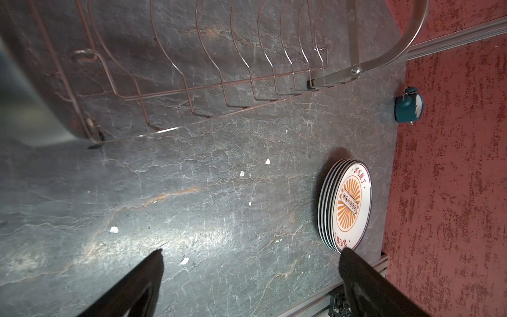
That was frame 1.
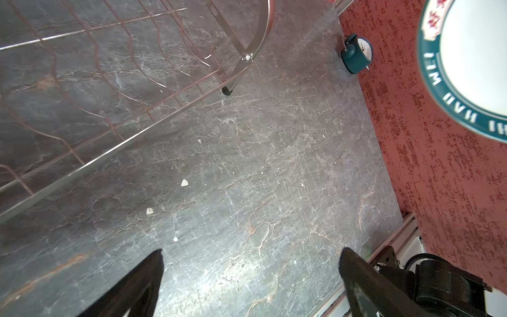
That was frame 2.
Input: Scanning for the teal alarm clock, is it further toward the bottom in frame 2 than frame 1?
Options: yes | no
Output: no
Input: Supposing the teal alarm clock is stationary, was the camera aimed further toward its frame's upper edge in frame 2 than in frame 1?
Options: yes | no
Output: no
